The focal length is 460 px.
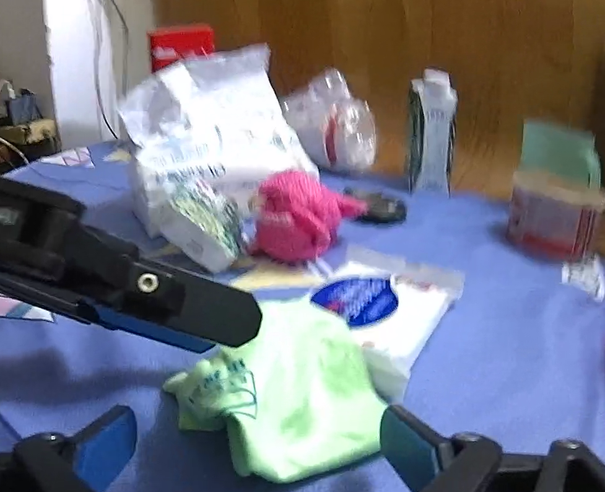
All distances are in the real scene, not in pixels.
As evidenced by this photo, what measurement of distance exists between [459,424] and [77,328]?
20.4 centimetres

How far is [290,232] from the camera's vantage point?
28.9 cm

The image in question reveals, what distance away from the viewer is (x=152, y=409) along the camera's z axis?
0.179m

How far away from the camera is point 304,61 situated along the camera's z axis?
63.7 cm

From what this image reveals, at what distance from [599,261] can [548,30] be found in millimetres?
291

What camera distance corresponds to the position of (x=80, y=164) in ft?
1.945

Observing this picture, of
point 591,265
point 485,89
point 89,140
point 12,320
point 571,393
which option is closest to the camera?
point 571,393

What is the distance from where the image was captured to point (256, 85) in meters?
0.407

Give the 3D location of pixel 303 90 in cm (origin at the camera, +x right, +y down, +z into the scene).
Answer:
(0.4, -20.8, 59.6)

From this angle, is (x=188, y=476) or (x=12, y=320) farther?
(x=12, y=320)

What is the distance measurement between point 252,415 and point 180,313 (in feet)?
0.115

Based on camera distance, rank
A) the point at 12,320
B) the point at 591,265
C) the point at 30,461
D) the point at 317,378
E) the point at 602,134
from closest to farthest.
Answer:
the point at 30,461
the point at 317,378
the point at 12,320
the point at 591,265
the point at 602,134

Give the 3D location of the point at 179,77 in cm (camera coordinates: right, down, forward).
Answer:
(-9.6, -14.0, 35.1)

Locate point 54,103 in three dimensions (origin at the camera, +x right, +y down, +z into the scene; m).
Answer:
(-0.463, -0.289, 0.767)

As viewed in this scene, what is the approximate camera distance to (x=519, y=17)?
45.6 centimetres

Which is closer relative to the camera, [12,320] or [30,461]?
[30,461]

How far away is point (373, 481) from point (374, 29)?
563 millimetres

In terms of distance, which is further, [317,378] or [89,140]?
[89,140]

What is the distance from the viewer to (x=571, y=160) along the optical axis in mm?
387

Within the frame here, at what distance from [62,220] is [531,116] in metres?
0.540

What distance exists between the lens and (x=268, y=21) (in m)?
0.641

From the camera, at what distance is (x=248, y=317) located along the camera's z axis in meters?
0.131

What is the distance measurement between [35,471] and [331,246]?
279 mm
